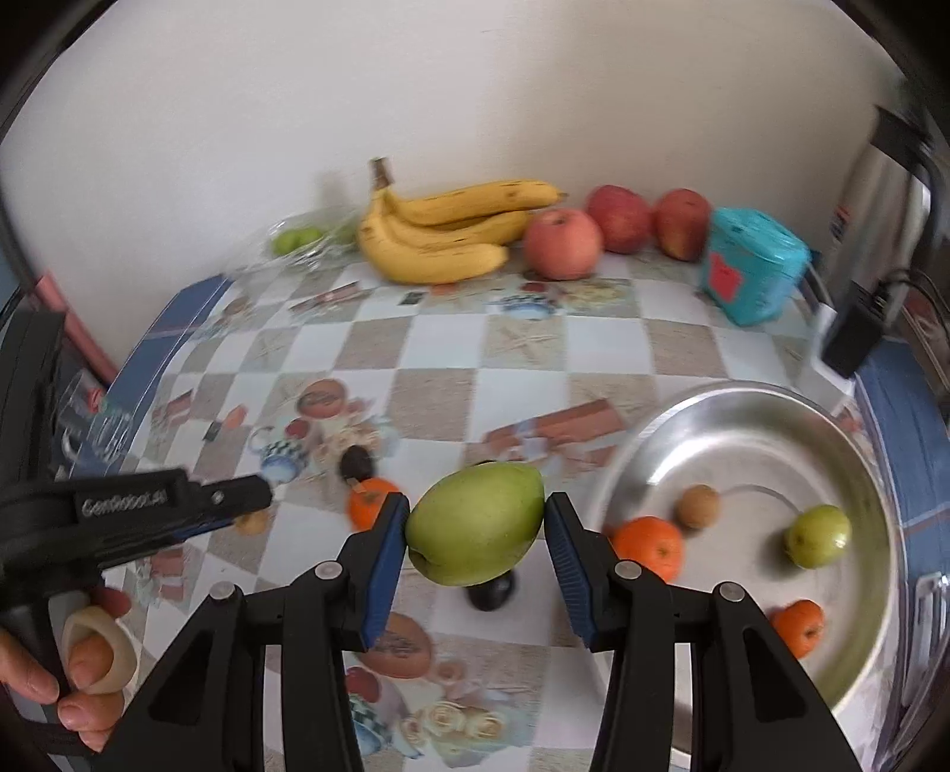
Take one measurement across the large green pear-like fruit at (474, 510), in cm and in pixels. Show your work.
Actual size: about 3.7 cm
Opposite edges: (464, 468), (491, 579)
Size in the image = sqrt((491 - 464)^2 + (579 - 468)^2) = 114 px
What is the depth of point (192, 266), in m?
0.536
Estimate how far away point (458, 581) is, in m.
0.105
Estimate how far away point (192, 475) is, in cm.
27.1
